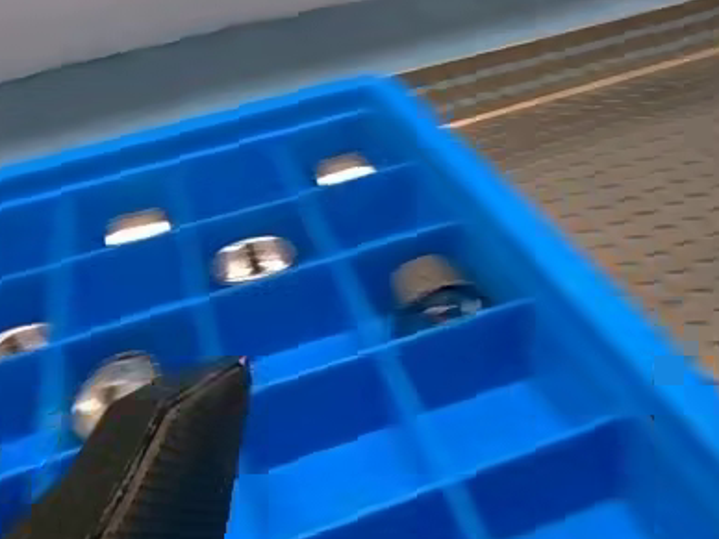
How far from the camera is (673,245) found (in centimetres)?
32.3

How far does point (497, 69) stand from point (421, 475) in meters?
0.322

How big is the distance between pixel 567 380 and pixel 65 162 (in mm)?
231

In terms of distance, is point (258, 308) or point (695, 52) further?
point (695, 52)

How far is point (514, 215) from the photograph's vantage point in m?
0.251

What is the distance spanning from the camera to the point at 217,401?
0.303 feet

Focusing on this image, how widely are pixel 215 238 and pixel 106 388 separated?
0.082 metres

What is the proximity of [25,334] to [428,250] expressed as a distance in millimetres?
153

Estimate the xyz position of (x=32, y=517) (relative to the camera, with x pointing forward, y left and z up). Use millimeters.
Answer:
(67, 29, -22)

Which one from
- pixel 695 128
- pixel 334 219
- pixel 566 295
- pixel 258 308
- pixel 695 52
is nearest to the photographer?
pixel 566 295

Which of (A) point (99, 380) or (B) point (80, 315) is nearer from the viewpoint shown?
(A) point (99, 380)

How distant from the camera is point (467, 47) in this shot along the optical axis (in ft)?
1.850

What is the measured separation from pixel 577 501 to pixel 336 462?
75 millimetres

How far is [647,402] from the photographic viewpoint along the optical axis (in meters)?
0.182

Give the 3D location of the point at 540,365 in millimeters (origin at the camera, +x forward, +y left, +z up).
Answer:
(243, -61, -33)

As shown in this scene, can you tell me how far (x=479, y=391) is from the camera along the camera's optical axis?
24.6 cm

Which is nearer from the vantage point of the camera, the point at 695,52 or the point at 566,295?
the point at 566,295

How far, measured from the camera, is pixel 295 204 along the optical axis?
1.006 feet

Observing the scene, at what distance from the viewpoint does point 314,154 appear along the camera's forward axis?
35.2 cm

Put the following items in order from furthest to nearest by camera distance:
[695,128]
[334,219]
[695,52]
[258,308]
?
[695,52], [695,128], [334,219], [258,308]

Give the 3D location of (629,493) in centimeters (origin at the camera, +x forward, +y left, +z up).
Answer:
(20.1, -7.6, -6.4)

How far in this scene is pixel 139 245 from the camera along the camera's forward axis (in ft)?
0.962

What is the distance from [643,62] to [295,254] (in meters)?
0.305
